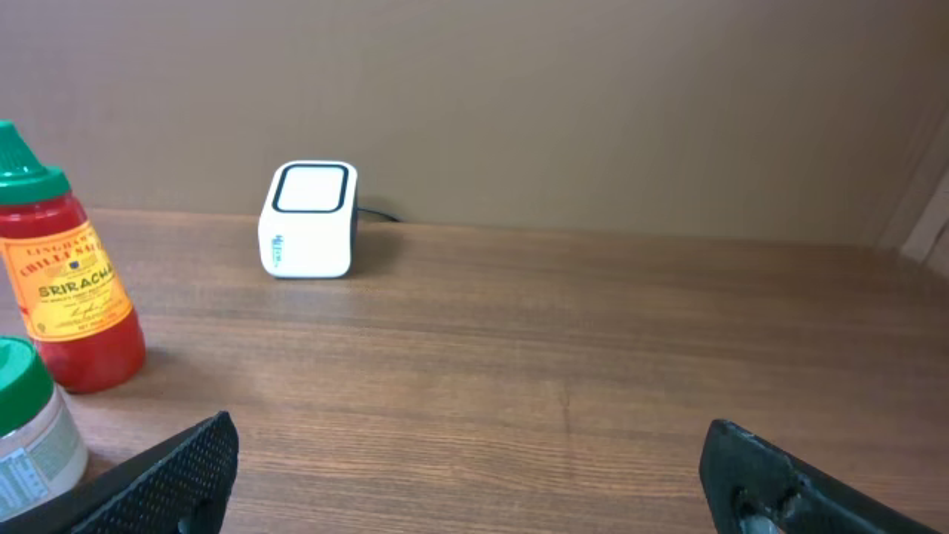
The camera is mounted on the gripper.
Which of the jar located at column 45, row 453 or the white scanner could a straight wire from the camera reach only using the longer length? -> The white scanner
Which horizontal direction in the image must a gripper holding the white scanner go to deliver it to the jar, right or left? -> Left
Shifting the jar which way, left or right in the camera view, would widen the horizontal gap between it and the white scanner? -> Left
Suppose a depth sensor read the white scanner as exactly as far away as the jar, and the reading for the jar was accurate. Was the reading for the white scanner too low or too high? -> Too low
If this photo were flipped left to right, which half would the bottle located at column 77, row 310 appear in, right or left? -> Right
